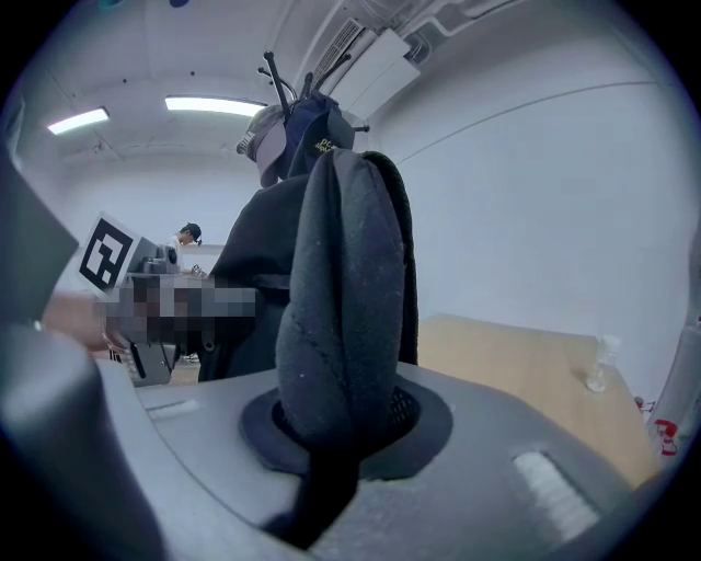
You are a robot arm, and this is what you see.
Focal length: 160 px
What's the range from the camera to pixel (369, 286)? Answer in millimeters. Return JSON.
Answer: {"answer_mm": 69}
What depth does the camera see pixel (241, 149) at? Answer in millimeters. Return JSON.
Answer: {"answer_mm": 289}
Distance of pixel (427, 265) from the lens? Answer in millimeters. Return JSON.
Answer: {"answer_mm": 1229}
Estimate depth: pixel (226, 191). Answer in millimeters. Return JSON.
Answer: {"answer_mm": 2175}
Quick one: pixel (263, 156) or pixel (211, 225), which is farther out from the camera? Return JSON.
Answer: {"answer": "pixel (211, 225)"}
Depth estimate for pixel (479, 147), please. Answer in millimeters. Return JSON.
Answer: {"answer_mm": 785}
